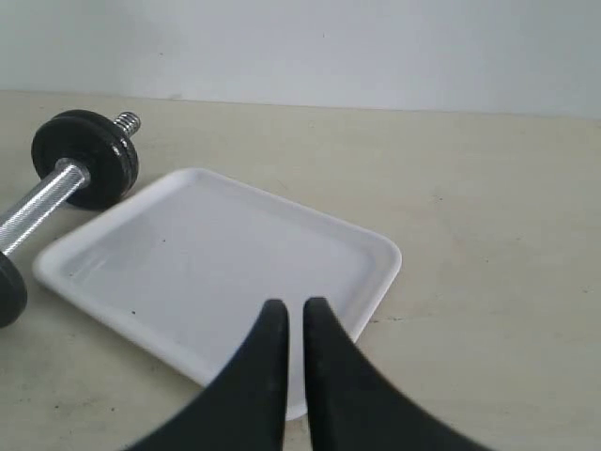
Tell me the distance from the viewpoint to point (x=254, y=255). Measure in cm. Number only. 39.5
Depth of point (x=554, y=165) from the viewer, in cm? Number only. 53.0
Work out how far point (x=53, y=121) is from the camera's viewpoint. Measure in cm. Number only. 41.2
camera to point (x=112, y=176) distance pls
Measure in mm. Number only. 422
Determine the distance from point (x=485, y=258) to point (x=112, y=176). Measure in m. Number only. 0.337
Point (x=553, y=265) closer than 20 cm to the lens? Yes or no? No
